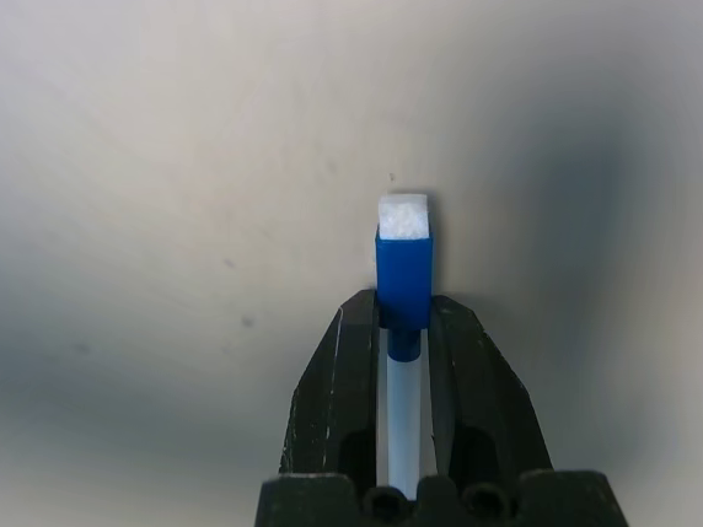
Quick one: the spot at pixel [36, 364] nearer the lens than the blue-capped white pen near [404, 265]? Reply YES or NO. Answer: NO.
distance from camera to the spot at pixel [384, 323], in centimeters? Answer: 11.9 centimeters.
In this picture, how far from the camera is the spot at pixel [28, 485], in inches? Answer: 6.3 inches.
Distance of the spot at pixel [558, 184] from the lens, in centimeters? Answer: 11.0 centimeters.
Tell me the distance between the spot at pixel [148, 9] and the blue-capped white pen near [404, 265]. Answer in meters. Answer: 0.076 meters.
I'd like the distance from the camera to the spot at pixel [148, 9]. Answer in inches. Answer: 3.9 inches.
